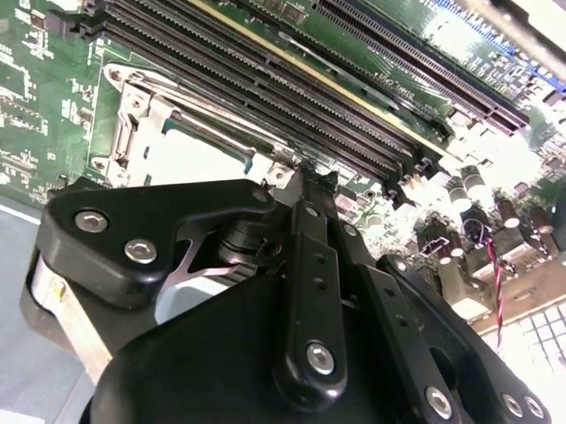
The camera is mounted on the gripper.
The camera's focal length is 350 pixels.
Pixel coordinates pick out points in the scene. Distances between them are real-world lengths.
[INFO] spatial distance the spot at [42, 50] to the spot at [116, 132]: 42 mm
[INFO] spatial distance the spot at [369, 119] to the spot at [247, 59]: 54 mm
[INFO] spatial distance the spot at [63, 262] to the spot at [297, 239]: 55 mm
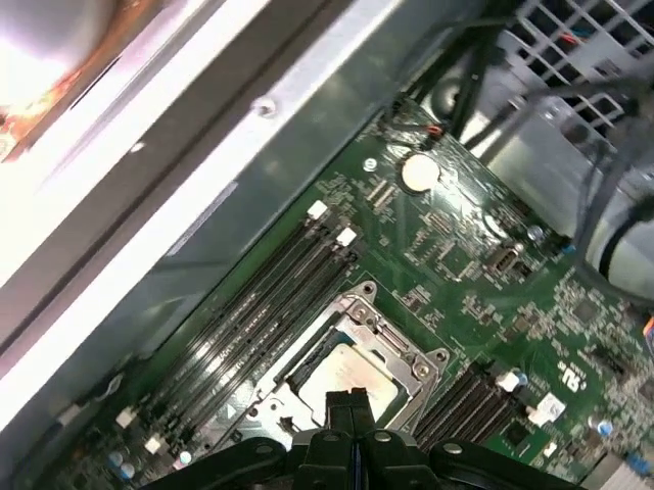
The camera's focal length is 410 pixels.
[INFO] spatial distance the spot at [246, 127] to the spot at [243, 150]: 5 mm
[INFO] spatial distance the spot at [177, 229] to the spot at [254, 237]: 136 mm
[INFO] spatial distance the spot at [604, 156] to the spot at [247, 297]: 227 mm
